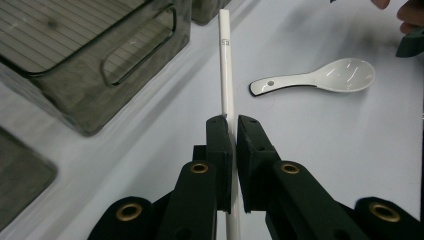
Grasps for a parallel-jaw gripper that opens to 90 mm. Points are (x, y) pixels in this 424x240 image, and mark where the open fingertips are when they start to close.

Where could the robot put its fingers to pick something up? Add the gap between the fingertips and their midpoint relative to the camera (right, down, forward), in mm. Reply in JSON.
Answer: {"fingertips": [[299, 69], [315, 101]], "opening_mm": 43, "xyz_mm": [102, -38, 231]}

